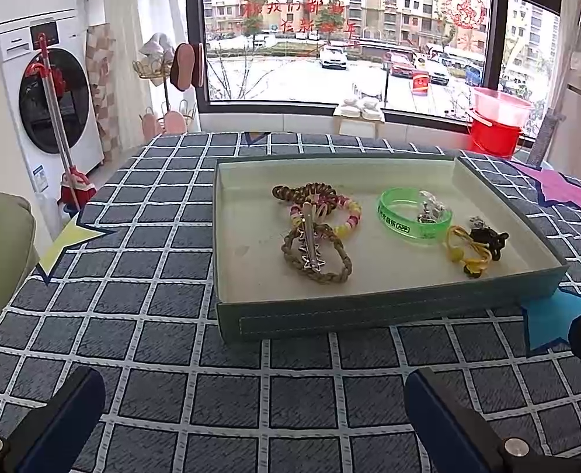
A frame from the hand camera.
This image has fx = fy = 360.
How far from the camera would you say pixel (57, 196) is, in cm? 136.0 centimetres
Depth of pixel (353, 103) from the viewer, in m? 1.852 metres
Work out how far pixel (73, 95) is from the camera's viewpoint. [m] 1.403 metres
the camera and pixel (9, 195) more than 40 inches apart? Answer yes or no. no
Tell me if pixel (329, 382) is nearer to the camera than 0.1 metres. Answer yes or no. no
